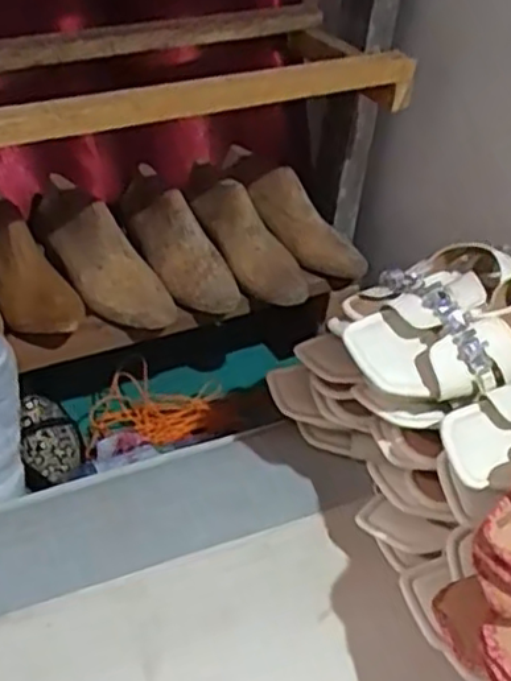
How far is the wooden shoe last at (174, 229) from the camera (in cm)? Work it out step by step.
Opposite edges: (138, 165), (234, 312)
True size ≈ 19.6 cm
Apparent size = √((234 − 138)² + (312 − 165)²) = 176 px
Focal length ≈ 820 px
Depth = focal length × true size / apparent size = 820 × 19.6 / 176 = 91.3 cm
